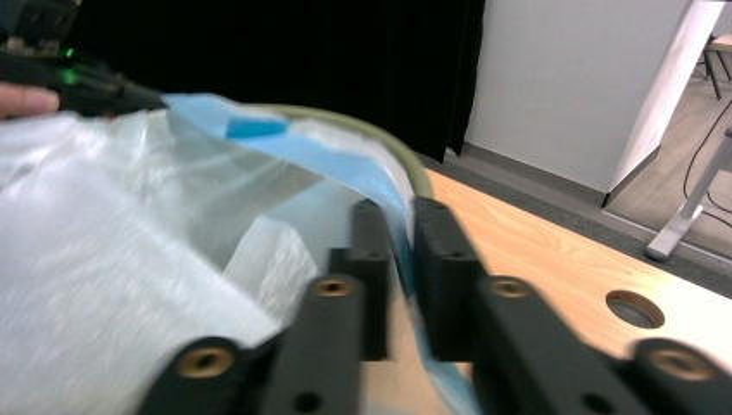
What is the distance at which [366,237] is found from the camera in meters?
0.087

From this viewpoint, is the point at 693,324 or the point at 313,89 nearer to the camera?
the point at 693,324

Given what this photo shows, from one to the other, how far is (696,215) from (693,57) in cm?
71.1

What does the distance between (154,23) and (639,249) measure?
182.5 centimetres

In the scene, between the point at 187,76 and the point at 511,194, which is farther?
the point at 511,194

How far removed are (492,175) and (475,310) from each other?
6.339 ft

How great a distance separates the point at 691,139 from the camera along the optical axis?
7.484 ft

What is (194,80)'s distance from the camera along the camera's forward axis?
48.58 inches

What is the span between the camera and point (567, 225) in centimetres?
153.9

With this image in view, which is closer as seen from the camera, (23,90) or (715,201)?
(23,90)

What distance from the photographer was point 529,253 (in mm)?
435

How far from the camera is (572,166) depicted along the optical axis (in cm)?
169.9

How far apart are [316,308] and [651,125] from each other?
210.1 centimetres

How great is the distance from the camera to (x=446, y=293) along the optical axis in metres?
0.077

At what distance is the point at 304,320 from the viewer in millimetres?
61

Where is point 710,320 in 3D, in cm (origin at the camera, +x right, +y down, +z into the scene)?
(32.8, 10.8, 35.4)

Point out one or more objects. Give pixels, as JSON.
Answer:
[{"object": "bag", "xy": [130, 215]}]

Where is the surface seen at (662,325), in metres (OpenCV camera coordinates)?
(0.278, 0.111, 0.349)
